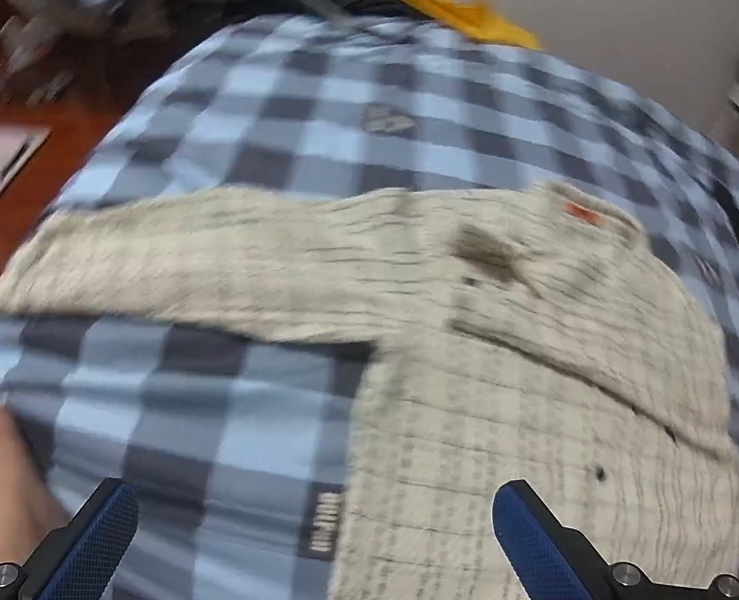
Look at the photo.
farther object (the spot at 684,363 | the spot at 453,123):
The spot at 453,123.
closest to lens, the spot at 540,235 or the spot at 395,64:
The spot at 540,235.
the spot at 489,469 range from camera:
352 mm.
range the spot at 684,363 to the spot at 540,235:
268 mm.
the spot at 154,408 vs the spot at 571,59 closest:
The spot at 154,408.
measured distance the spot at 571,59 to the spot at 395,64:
1692 mm.
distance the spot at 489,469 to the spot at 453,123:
519 mm.
